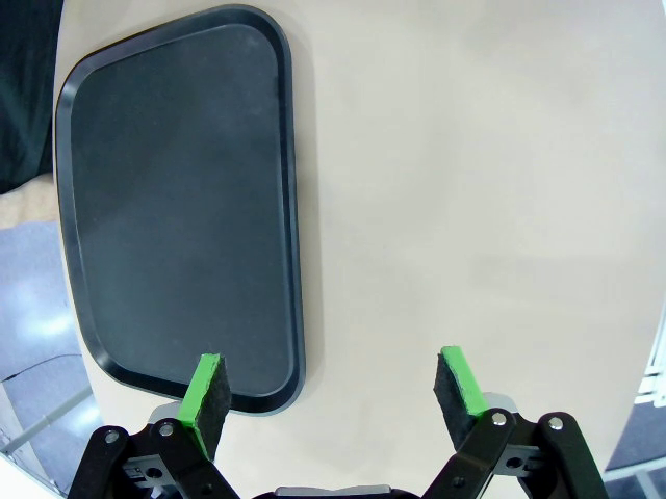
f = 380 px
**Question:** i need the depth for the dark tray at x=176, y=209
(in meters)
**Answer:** About 0.299 meters from the camera.

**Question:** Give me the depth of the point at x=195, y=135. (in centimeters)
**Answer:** Looks like 28.0 centimeters.

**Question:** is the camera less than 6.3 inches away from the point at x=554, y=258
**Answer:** Nope

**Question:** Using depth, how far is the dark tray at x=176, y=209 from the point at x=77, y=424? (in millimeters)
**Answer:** About 2490 millimeters apart.

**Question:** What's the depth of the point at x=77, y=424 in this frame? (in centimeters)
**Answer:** 189.5 centimeters from the camera.

